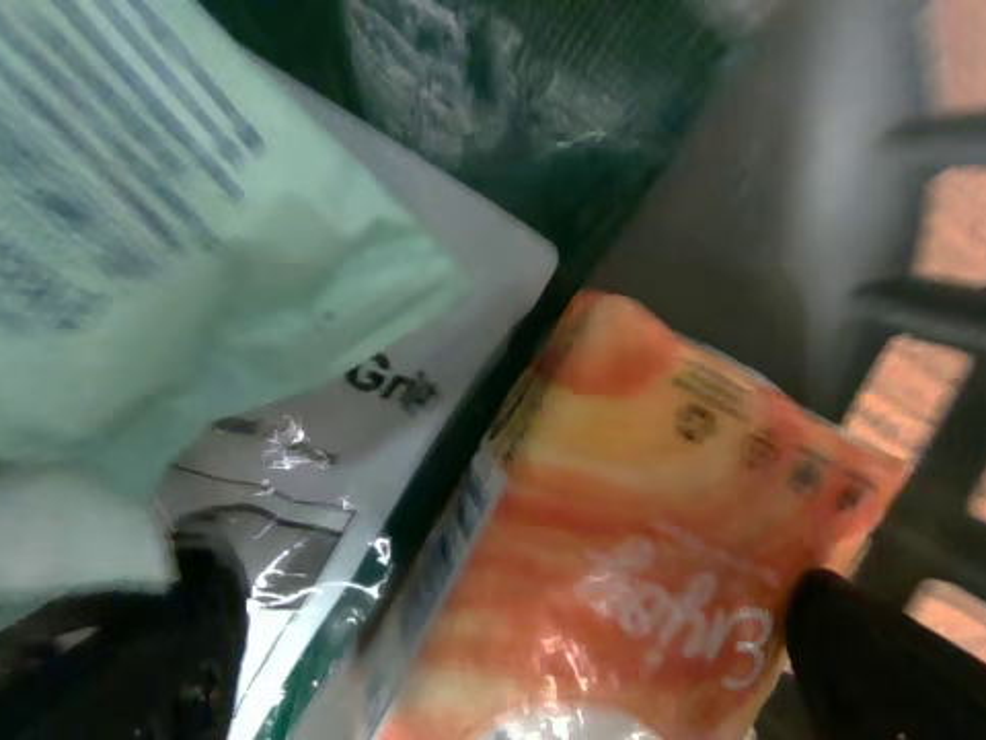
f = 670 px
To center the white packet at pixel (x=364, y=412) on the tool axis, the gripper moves 2cm left and 3cm up.
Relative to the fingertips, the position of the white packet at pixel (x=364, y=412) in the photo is higher.
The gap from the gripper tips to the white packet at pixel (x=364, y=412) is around 3cm.
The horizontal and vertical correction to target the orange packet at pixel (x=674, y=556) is 2cm right and 1cm up.
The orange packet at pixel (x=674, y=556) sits 8cm from the camera.
